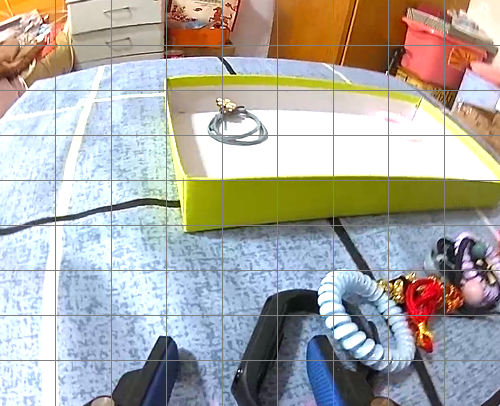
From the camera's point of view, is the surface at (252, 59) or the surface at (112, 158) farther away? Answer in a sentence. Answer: Between the surface at (112, 158) and the surface at (252, 59), the greater distance from the camera belongs to the surface at (252, 59).
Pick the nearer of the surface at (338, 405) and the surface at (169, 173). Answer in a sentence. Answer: The nearer to the camera, of the surface at (338, 405) and the surface at (169, 173), is the surface at (338, 405).
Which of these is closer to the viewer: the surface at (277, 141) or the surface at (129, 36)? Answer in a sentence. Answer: Between the surface at (129, 36) and the surface at (277, 141), the nearer to the camera turns out to be the surface at (277, 141).
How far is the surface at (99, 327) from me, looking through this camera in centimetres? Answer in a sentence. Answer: The depth at the surface at (99, 327) is 11.4 centimeters.
